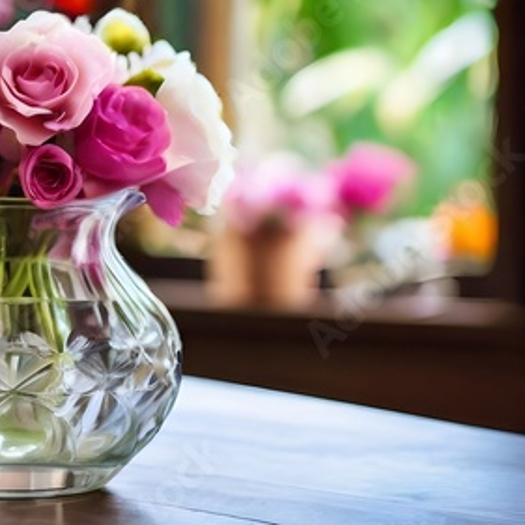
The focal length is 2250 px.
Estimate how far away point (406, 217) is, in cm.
267.0
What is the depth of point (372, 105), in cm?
269.7
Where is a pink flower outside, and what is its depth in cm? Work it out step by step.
Location: (368, 176)
Edge pixels: (339, 195), (406, 156)
Apparent size = √((406 - 339)² + (195 - 156)²) = 78 px
Physical size ≈ 9.2 cm
Depth = focal length × physical size / apparent size = 2250 × 9.2 / 78 = 265.4 cm
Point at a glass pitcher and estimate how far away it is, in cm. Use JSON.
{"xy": [15, 344], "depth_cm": 124.0}
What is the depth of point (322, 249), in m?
2.690
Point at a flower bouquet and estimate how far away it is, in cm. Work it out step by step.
Location: (19, 238)
Edge pixels: (12, 496), (34, 14)
Apparent size = √((34 - 12)² + (496 - 14)²) = 483 px
Physical size ≈ 26.9 cm
Depth = focal length × physical size / apparent size = 2250 × 26.9 / 483 = 125.3 cm
